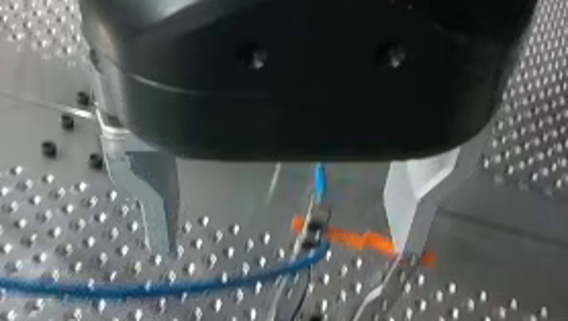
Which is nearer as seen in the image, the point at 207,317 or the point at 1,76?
the point at 207,317

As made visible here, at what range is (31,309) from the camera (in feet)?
1.000

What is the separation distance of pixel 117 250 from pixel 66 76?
174mm

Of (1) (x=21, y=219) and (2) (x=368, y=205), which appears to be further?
(2) (x=368, y=205)

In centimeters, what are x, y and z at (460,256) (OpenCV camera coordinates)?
(11.7, 6.4, 41.9)

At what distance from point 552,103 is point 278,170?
308 mm

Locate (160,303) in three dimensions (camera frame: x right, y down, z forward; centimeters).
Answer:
(-6.7, 7.7, 32.8)

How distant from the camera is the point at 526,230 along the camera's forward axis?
45.7 cm

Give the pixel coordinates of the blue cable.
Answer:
[54, 289]

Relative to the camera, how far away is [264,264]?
37.0cm

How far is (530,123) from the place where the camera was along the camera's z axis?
56.8 cm

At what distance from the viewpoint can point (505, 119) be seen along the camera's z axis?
0.565 meters

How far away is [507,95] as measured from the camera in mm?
598

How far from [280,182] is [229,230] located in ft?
0.206

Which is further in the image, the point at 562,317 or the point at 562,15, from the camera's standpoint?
the point at 562,15

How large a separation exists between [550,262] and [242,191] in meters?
0.216

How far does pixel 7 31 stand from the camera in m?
0.486

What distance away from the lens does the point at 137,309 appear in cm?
32.2
